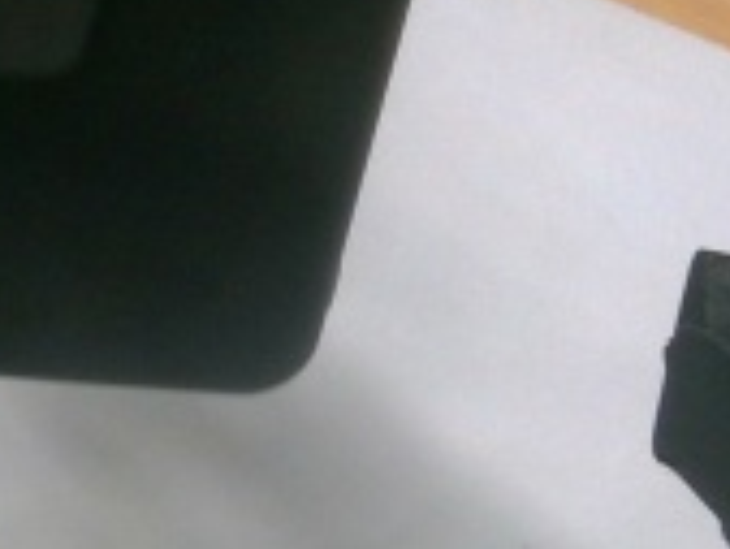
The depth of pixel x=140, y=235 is 12.3 centimetres.
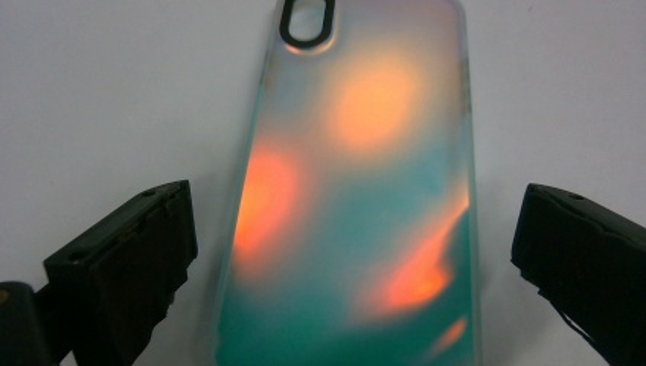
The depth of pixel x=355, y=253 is 10.1 centimetres.
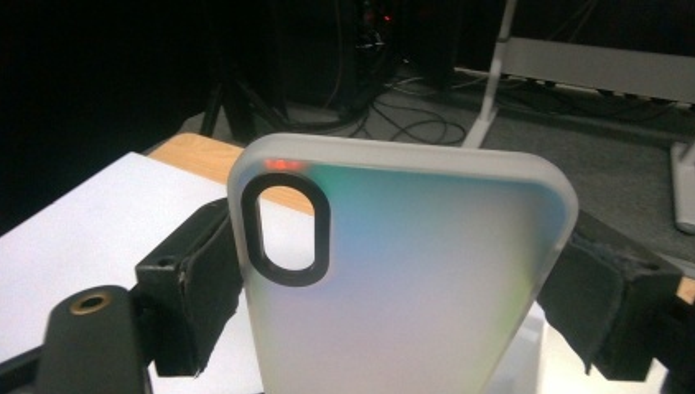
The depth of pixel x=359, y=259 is 7.6 centimetres.
